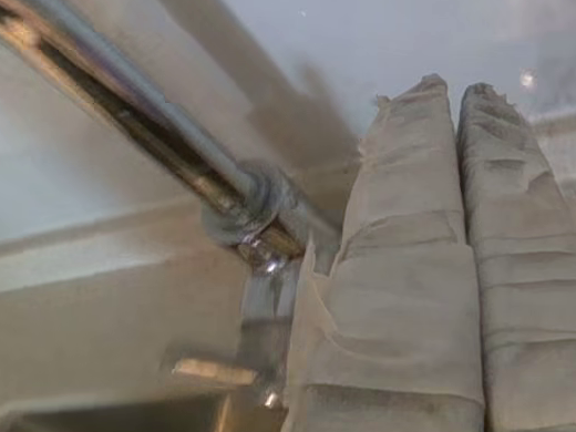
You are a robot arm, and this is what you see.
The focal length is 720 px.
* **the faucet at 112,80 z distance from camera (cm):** 27
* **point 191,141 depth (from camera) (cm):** 31
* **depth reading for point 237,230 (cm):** 35
